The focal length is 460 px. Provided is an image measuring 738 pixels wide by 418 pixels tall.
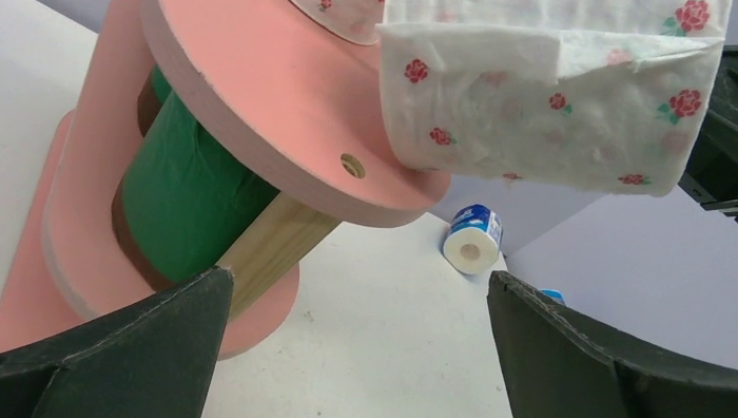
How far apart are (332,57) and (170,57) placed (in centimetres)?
9.7

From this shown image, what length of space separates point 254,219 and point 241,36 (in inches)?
3.41

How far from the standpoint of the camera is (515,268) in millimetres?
1153

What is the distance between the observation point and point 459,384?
734 millimetres

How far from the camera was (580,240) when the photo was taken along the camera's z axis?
1.042 metres

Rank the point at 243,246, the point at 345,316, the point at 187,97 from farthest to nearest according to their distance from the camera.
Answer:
the point at 345,316
the point at 243,246
the point at 187,97

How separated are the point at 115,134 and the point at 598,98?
316mm

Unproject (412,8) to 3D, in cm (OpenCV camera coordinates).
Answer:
(1.7, -7.6, 17.6)

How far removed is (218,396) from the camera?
46.9 cm

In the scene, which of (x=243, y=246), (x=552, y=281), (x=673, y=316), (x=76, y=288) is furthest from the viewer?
(x=552, y=281)

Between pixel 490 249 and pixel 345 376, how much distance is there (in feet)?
1.421

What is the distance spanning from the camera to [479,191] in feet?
3.253

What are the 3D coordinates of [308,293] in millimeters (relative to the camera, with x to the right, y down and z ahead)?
(-85, 119, 637)

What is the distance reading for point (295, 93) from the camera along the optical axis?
201mm

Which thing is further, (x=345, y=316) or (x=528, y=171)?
(x=345, y=316)

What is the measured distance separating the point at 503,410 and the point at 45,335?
681 millimetres

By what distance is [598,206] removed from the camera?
3.416 feet

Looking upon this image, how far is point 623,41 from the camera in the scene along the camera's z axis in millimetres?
144

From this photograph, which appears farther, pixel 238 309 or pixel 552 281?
pixel 552 281

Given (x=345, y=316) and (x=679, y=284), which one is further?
(x=679, y=284)

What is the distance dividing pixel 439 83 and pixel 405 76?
14 mm

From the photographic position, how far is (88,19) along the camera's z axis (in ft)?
2.148

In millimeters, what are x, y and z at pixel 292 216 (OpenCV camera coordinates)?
(-34, 4, 202)
